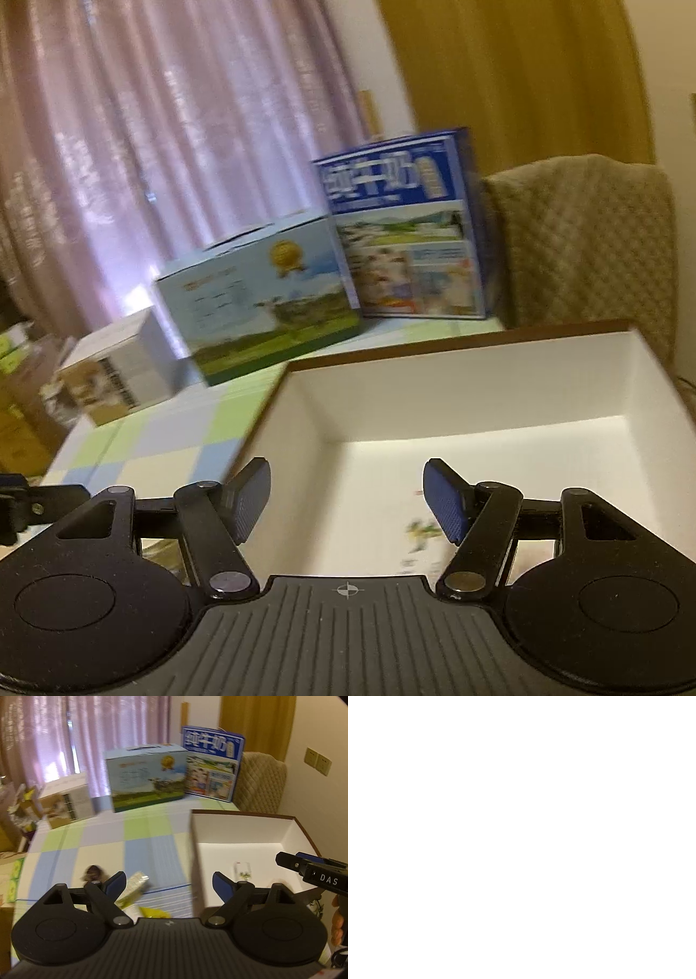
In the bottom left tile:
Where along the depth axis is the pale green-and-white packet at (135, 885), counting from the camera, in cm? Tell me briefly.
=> The camera is separated from the pale green-and-white packet at (135, 885) by 32.4 cm.
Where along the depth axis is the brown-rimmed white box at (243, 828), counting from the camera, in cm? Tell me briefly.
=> The camera is separated from the brown-rimmed white box at (243, 828) by 43.1 cm.
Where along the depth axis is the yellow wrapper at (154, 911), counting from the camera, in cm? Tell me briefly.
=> The camera is separated from the yellow wrapper at (154, 911) by 29.7 cm.
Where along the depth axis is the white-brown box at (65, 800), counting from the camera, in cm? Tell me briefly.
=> The camera is separated from the white-brown box at (65, 800) by 45.0 cm.
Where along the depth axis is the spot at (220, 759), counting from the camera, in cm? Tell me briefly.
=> The camera is separated from the spot at (220, 759) by 53.5 cm.
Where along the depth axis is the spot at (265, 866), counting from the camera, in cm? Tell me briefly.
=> The camera is separated from the spot at (265, 866) by 40.9 cm.
